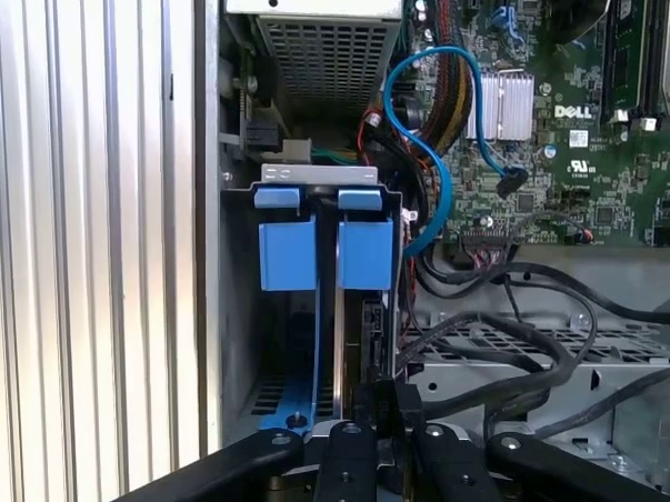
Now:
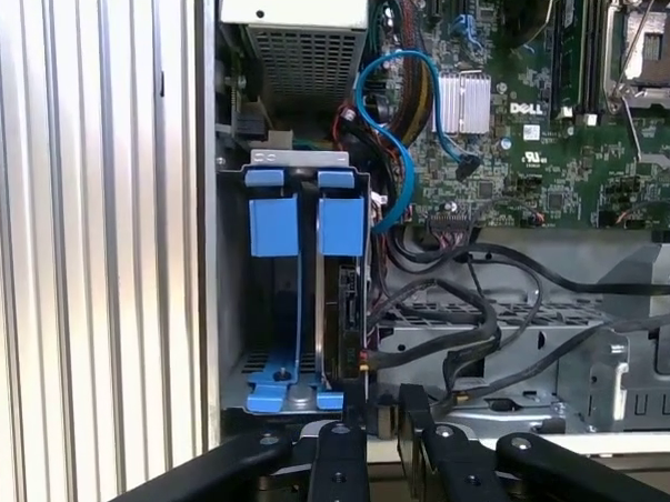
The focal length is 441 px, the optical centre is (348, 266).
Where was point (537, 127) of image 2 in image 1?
[585, 132]
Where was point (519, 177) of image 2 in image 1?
[564, 188]
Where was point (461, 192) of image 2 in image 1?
[498, 205]
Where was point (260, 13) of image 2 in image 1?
[273, 2]
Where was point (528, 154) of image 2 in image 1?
[574, 163]
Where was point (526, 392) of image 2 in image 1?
[575, 439]
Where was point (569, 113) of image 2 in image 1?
[624, 117]
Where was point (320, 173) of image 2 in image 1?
[342, 193]
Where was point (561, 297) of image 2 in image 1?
[608, 321]
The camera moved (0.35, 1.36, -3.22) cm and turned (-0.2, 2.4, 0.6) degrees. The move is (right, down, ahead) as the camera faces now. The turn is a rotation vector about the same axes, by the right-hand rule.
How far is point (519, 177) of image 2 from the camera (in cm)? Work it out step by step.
Match in image 1: (564, 188)
Lens distortion: small
With the camera's turn undone = (564, 188) rotated by (0.2, -2.4, -0.6) degrees = (541, 186)
Parallax in x = 541 - 519 = 22 px
Pixels from centre = 541 - 348 = 193 px
Depth = (focal length * move right - pixels from centre * move ahead) / parallax = (441 * 0.35 - 193 * (-3.22)) / 22 = (154.35 - (-621.46)) / 22 = 775.81 / 22 = 35.3 cm
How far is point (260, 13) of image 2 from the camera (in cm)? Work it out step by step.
Match in image 1: (273, 2)
Lens distortion: small
With the camera's turn undone = (273, 2) rotated by (0.2, -2.4, -0.6) degrees = (251, -1)
Parallax in y = -1 - 13 = -14 px
Pixels from centre = -1 - 266 = -267 px
Depth = (focal length * move down - pixels from centre * move ahead) / parallax = (441 * 1.36 - (-267) * (-3.22)) / (-14) = (599.76 - 859.74) / (-14) = -259.98 / (-14) = 18.6 cm
